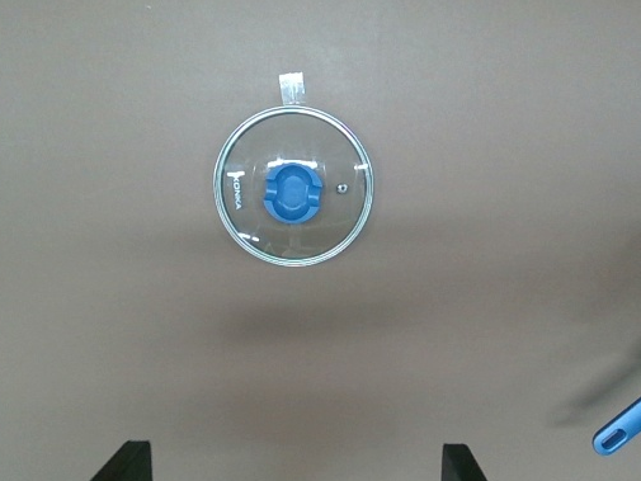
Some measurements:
[request] What distance separates the lid seen at x=295, y=187 from the camera?
A. 83.0 centimeters
B. 49.0 centimeters
[reply] B. 49.0 centimeters
[request] Depth reading at pixel x=389, y=231?
A. 181.8 centimeters
B. 99.9 centimeters
C. 54.9 centimeters
[reply] C. 54.9 centimeters
[request] How far is pixel x=333, y=26 to the lid seen at x=295, y=187?
A. 24.6 centimeters
B. 16.9 centimeters
[reply] B. 16.9 centimeters
[request] How far is pixel x=59, y=163 from where the picture was taken?
A. 52.8 centimeters
B. 109.2 centimeters
[reply] A. 52.8 centimeters
[request] Any idea how far pixel x=300, y=310 is from pixel x=389, y=231?
A. 8.3 centimeters
B. 13.5 centimeters
[reply] B. 13.5 centimeters
[request] How far is pixel x=300, y=310 from where the picture was taken?
A. 56.5 centimeters
B. 87.8 centimeters
[reply] A. 56.5 centimeters
[request] Now find how far pixel x=67, y=116 is from pixel x=488, y=334.
A. 24.6 centimeters
B. 52.2 centimeters
[reply] B. 52.2 centimeters
